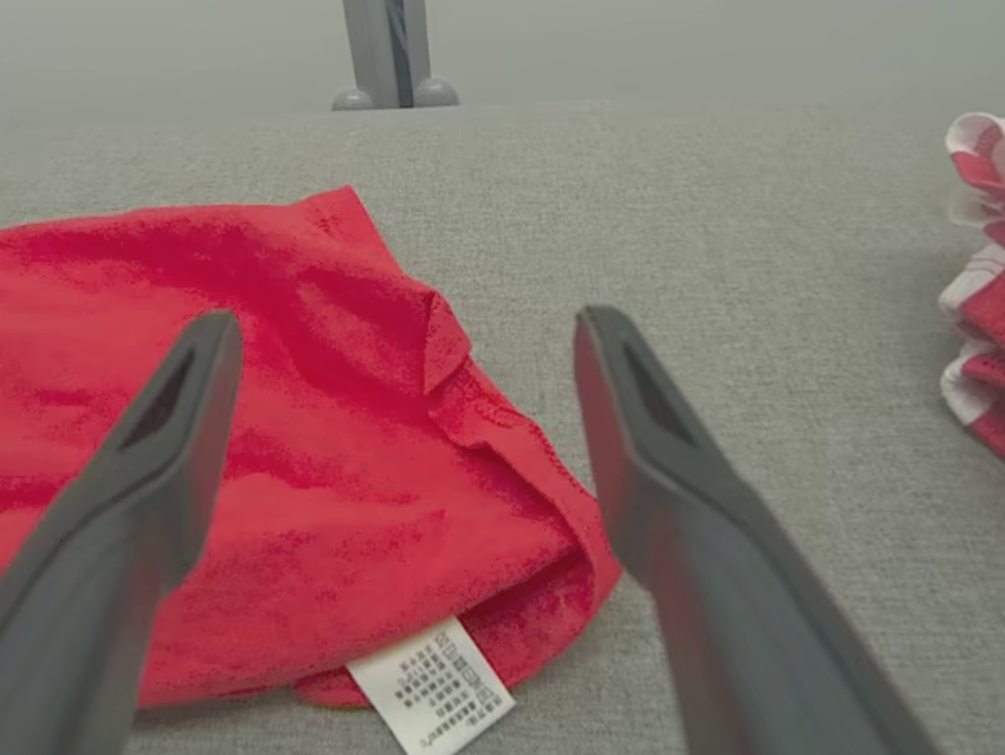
The depth of the white label located at (431, 683) is 18 cm.
